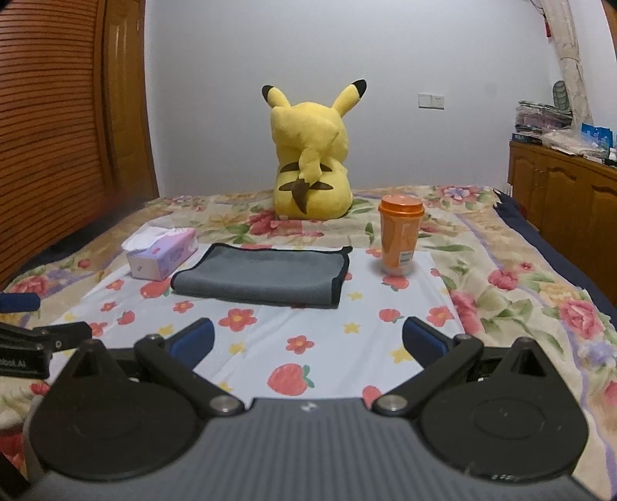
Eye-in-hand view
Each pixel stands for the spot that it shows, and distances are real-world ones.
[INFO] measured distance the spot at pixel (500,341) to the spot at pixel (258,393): 336mm
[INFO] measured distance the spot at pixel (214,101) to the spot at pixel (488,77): 1839mm
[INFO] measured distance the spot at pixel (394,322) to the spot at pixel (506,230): 597mm
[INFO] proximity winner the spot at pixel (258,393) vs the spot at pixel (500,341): the spot at pixel (258,393)
